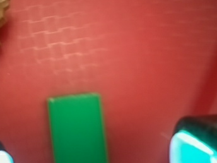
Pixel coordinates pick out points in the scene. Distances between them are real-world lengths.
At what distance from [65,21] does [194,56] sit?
8.7 centimetres

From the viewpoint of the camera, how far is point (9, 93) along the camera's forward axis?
0.350ft

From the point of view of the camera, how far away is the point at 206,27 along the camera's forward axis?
0.477ft

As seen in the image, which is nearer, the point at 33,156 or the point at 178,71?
the point at 33,156

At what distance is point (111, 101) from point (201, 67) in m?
0.067

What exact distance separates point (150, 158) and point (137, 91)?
4.2cm

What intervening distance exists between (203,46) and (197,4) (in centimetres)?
2.9

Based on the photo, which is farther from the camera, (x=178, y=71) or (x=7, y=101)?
(x=178, y=71)

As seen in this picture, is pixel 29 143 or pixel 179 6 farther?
pixel 179 6

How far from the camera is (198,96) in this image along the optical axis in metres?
0.140

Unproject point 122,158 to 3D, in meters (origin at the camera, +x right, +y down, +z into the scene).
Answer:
(0.008, 0.045, 0.124)

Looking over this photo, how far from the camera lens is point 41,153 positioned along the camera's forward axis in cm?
11.0

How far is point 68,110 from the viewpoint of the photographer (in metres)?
0.106

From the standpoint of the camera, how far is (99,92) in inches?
4.80

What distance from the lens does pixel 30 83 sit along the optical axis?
0.362 ft

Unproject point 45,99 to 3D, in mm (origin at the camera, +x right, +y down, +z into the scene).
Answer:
(-34, 10, 112)

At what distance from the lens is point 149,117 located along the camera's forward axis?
13.0cm
